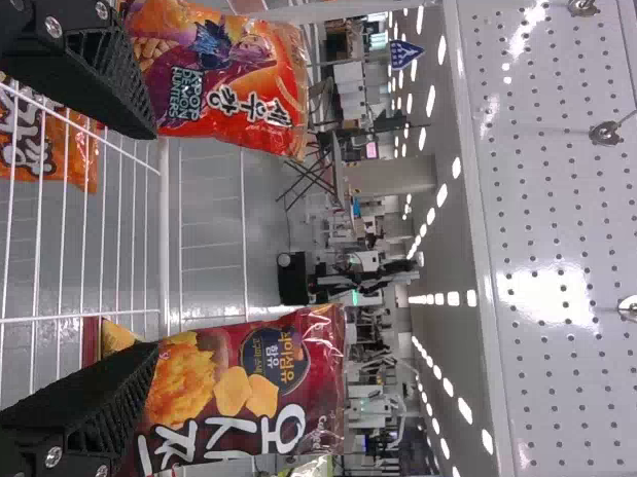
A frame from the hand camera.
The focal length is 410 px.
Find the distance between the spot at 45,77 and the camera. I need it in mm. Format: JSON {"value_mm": 121}
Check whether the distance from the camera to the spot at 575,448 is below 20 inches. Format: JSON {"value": true}
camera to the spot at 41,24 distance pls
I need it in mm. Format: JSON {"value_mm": 101}
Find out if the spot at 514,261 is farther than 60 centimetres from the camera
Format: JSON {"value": false}
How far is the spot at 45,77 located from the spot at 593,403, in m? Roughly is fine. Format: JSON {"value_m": 0.47}
